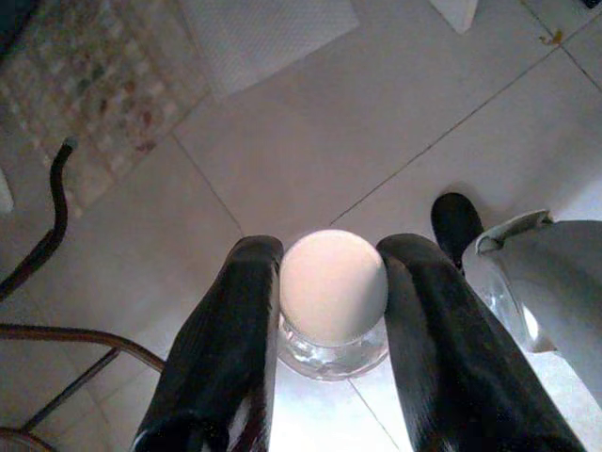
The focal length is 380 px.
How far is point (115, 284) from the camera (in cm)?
85.2
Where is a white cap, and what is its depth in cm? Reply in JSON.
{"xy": [333, 273], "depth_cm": 8.7}
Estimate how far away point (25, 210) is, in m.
0.905
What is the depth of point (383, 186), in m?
0.631
